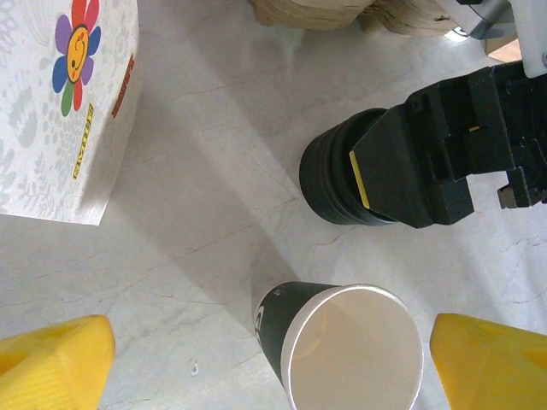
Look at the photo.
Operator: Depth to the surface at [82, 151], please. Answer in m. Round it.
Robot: approx. 0.15 m
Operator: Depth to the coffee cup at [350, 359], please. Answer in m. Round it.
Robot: approx. 0.24 m
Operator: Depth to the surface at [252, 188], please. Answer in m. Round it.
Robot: approx. 0.29 m
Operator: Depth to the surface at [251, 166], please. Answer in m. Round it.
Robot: approx. 0.29 m
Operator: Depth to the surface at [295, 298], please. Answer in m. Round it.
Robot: approx. 0.22 m
